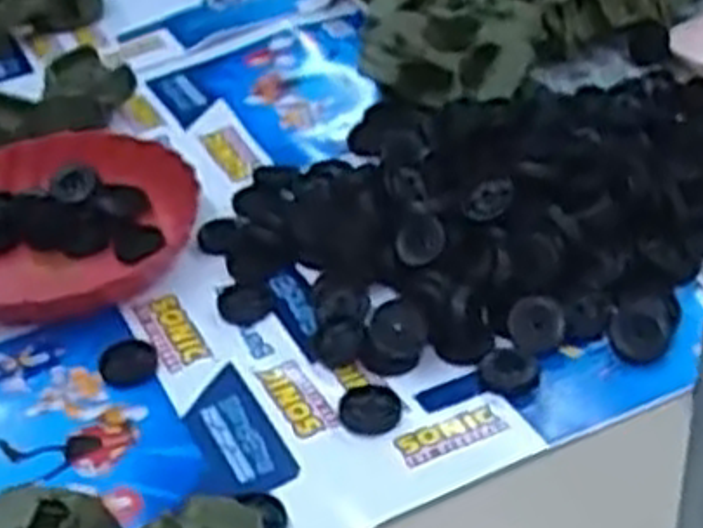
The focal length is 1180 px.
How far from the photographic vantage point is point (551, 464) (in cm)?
78.3

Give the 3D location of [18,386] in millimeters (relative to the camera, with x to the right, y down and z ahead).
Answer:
(-251, 92, 884)

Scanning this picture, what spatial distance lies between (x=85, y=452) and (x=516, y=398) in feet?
1.006

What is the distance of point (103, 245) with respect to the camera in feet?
3.363

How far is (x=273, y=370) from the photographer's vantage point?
0.880m

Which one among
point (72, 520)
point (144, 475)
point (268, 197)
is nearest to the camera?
point (72, 520)

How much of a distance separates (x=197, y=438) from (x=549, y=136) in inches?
14.62

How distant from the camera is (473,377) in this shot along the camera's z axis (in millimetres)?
850

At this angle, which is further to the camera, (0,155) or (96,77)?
(96,77)

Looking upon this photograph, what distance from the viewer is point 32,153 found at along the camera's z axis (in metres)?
1.050

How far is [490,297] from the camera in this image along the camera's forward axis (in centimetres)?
88.3

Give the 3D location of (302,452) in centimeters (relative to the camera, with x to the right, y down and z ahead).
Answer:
(-3.4, 13.0, 81.1)

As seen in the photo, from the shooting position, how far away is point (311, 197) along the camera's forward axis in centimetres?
99.4

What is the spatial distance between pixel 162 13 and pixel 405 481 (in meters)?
0.795

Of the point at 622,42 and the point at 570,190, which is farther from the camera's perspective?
the point at 622,42

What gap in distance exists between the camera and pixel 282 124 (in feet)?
3.759

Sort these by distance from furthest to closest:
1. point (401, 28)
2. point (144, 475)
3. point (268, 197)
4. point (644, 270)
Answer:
point (401, 28) → point (268, 197) → point (644, 270) → point (144, 475)

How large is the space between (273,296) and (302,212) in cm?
7.9

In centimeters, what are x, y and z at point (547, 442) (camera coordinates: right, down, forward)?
(13.4, 12.2, 80.5)

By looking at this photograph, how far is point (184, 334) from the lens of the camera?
925mm

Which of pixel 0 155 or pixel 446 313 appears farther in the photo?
pixel 0 155

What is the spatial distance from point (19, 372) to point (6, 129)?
281 mm

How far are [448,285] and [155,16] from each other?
0.671 m
